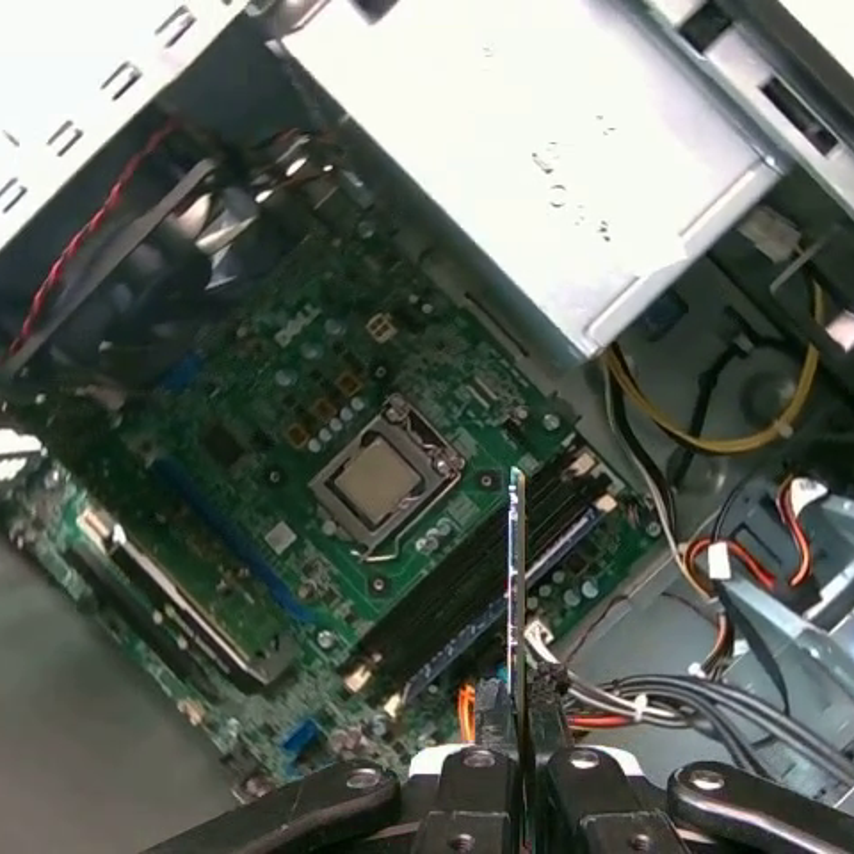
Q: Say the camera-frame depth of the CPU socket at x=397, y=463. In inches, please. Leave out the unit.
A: 13.6
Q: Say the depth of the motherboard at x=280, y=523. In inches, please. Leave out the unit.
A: 13.9
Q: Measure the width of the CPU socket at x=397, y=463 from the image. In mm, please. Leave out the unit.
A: 66
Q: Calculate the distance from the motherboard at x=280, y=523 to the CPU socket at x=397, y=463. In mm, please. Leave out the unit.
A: 68
